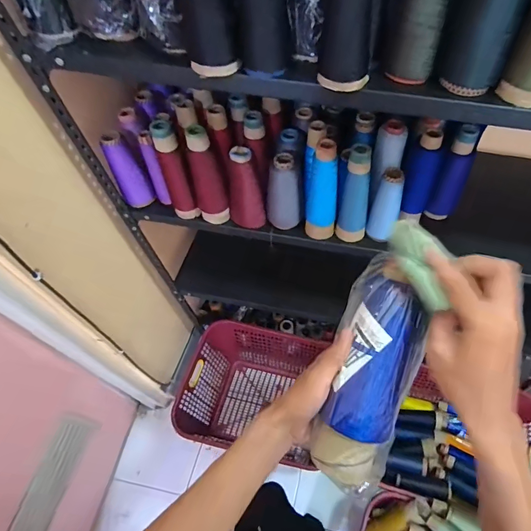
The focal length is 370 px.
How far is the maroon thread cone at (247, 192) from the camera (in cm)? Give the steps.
Edge pixels: (241, 145), (249, 229)
True span: about 18.0 cm
Span in pixels = sqrt((249 - 241)^2 + (229 - 145)^2) = 84 px
Depth = focal length * true span / span in pixels = 370 * 18.0 / 84 = 79.3 cm
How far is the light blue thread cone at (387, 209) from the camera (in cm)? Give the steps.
Edge pixels: (399, 169), (374, 241)
True span: about 16.0 cm
Span in pixels = sqrt((399 - 374)^2 + (241 - 169)^2) = 76 px
Depth = focal length * true span / span in pixels = 370 * 16.0 / 76 = 77.9 cm
